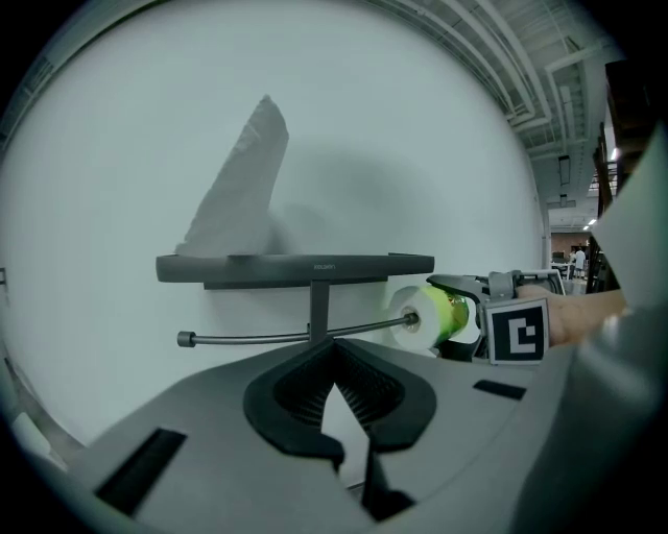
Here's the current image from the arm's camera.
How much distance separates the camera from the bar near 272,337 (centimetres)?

Around 14.1 cm.

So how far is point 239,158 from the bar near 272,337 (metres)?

~0.148 m

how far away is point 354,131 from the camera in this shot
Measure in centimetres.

Somewhere near 21.8 cm.

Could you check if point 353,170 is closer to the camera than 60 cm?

yes

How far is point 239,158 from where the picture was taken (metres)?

Roughly 0.061 m.

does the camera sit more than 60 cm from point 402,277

no

